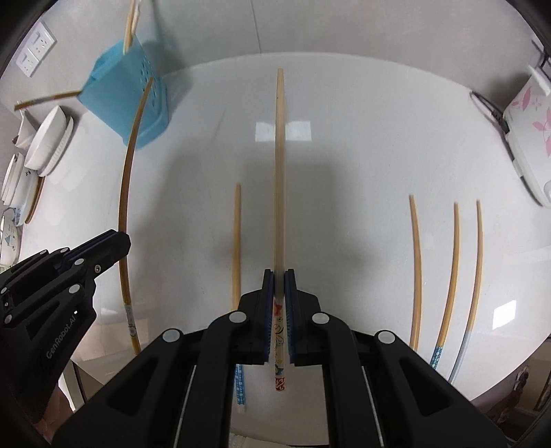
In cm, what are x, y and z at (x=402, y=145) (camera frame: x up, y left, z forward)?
(9.7, -14.9, 21.4)

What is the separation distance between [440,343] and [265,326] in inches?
8.54

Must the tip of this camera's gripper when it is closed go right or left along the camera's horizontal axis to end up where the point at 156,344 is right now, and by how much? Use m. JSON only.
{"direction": "left", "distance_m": 0.045}

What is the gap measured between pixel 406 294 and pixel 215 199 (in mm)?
217

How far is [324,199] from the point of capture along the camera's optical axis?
204mm

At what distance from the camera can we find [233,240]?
20.0 centimetres

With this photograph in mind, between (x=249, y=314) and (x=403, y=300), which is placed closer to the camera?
(x=249, y=314)

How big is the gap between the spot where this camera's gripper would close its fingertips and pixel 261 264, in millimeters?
66

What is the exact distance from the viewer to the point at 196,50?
0.254 metres

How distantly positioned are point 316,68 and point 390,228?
25.8 cm

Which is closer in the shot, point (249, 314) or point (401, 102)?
point (249, 314)

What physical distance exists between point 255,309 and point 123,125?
0.285m

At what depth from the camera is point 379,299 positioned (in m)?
0.176

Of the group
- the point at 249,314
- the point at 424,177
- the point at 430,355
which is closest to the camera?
the point at 249,314

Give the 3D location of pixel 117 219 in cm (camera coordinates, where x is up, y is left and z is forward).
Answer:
(0.7, 21.4, 21.9)

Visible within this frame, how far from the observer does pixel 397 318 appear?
0.553 ft

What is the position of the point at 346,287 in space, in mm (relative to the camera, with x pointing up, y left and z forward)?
(-57, -61, 182)

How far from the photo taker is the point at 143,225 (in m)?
0.213

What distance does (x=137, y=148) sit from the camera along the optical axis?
0.246 m

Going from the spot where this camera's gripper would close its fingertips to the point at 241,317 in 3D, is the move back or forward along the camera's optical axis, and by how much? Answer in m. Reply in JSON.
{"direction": "back", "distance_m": 0.053}

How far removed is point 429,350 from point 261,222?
0.753 ft

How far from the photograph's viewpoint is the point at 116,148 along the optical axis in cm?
25.3

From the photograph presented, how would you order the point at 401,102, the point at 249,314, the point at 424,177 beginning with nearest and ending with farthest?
the point at 249,314 → the point at 424,177 → the point at 401,102

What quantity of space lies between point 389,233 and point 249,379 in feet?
0.655

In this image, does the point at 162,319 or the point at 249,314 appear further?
the point at 162,319

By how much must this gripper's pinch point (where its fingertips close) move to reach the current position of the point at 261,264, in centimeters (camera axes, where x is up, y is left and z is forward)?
(0.0, 1.8, 6.4)

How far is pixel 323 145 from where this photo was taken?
0.721 feet
